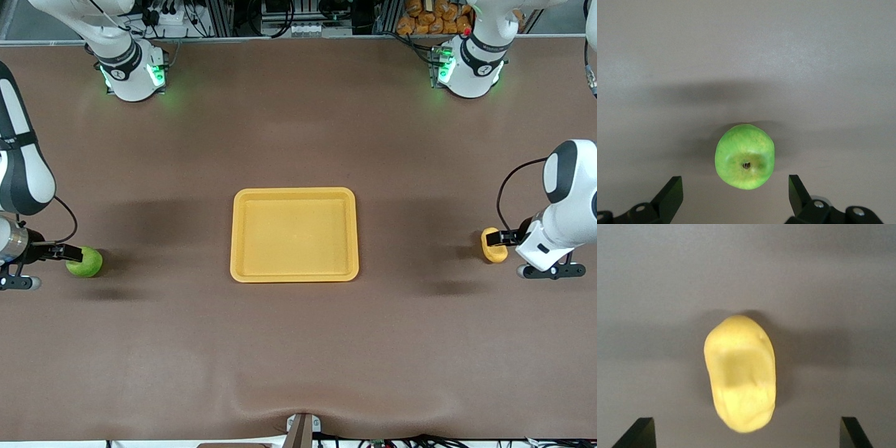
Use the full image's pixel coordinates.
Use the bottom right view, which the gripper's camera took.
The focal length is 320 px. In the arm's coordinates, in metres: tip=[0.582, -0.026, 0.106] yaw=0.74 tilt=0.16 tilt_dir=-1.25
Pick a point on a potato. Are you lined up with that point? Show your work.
Potato: at (740, 373)
Going straight down, the gripper lands at: (759, 385)
Error right in the picture ~ -0.013 m
Error up in the picture ~ 0.009 m
Picture right, in the arm's axes = (cos(yaw), sin(yaw)) = (cos(0.74), sin(0.74)) = (0.738, 0.674)
Picture up, in the arm's axes = (-sin(yaw), cos(yaw)) = (-0.674, 0.738)
Move = error right * picture right + error up * picture up = -0.013 * (0.738, 0.674) + 0.009 * (-0.674, 0.738) = (-0.016, -0.002) m
New position = tip + move = (0.582, -0.026) + (-0.016, -0.002) = (0.566, -0.028) m
Length of the move = sqrt((-0.016)**2 + (-0.002)**2) = 0.016 m
Lined up (within 0.02 m)? 0.016 < 0.02, so yes
